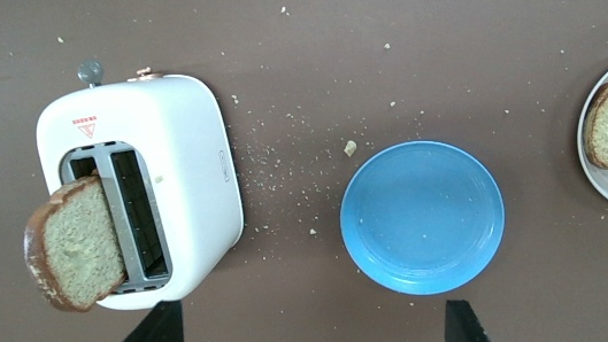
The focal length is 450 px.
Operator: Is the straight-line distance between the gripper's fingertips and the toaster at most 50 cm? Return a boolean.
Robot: True
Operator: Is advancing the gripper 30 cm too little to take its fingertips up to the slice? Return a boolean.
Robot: False
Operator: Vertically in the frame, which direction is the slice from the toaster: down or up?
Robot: Down
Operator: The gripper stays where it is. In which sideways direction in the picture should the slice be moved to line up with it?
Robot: Right
